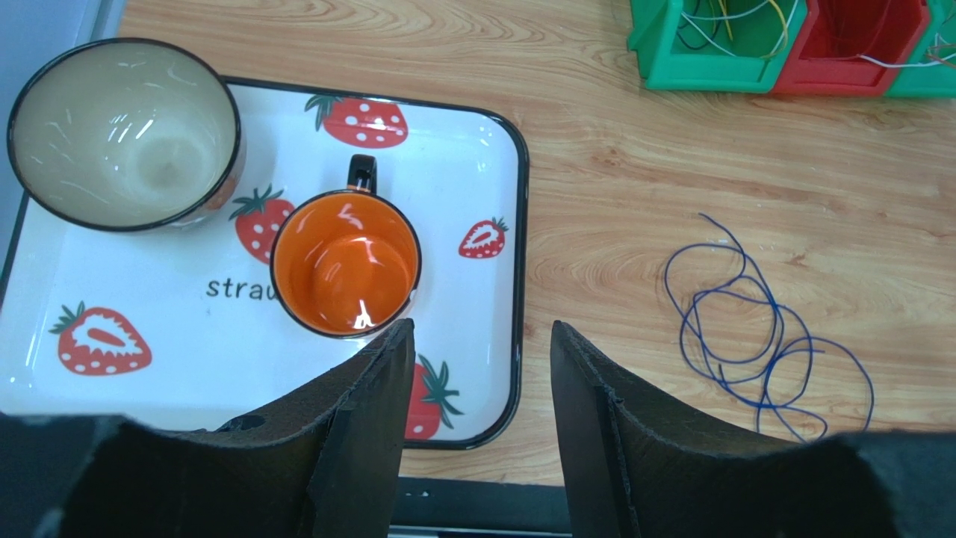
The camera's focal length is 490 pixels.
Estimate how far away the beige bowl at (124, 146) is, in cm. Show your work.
Physical span ≈ 12.1 cm
Edge pixels: (110, 39), (136, 229)
Span in pixels = √((136 - 110)² + (229 - 39)²) = 192 px
Depth = focal length · physical span / span in pixels = 490 · 12.1 / 192 = 30.9 cm
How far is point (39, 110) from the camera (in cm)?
29.6
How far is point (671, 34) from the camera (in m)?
0.381
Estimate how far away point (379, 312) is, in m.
0.357
